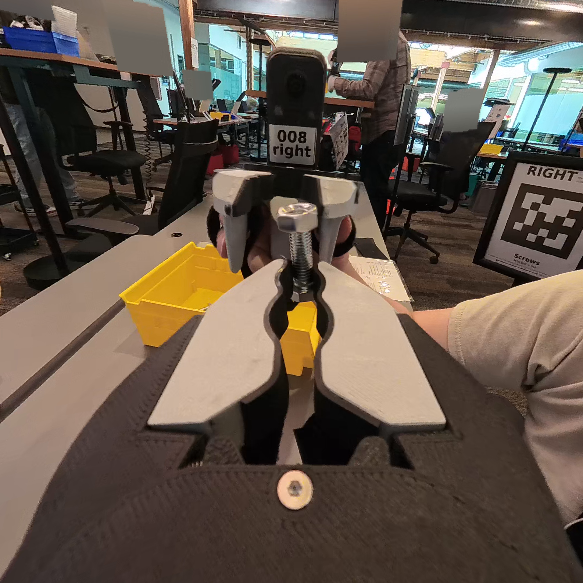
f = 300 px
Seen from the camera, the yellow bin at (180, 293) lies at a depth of 587 mm.
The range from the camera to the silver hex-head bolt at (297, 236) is 120 mm.
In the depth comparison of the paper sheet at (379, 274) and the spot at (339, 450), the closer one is the spot at (339, 450).
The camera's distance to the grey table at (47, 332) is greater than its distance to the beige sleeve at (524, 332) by 204 mm.
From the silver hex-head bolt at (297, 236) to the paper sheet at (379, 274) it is 689 mm.
